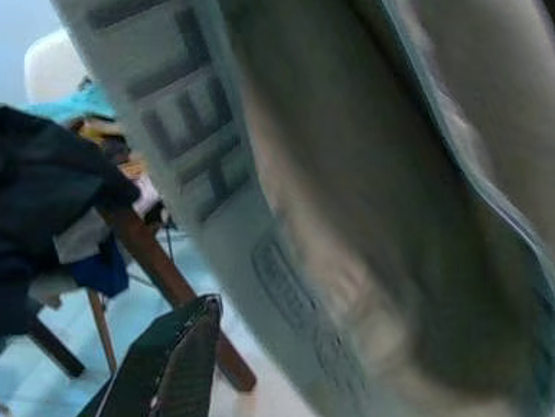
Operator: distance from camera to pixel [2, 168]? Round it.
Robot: About 0.90 m
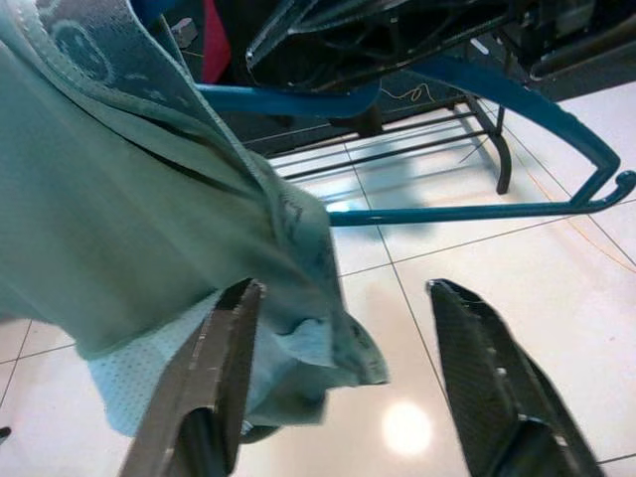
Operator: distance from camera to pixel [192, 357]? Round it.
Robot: About 0.08 m
